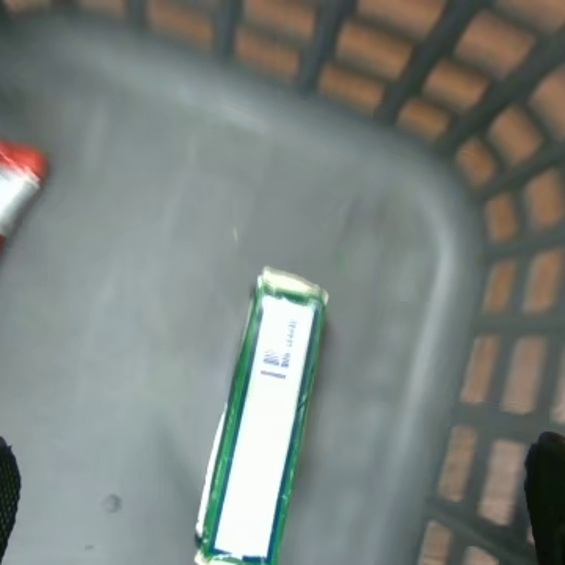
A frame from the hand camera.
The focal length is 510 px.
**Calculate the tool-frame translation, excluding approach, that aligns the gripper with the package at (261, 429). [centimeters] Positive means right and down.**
[-0.4, 6.0]

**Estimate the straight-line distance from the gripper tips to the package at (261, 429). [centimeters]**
9.7

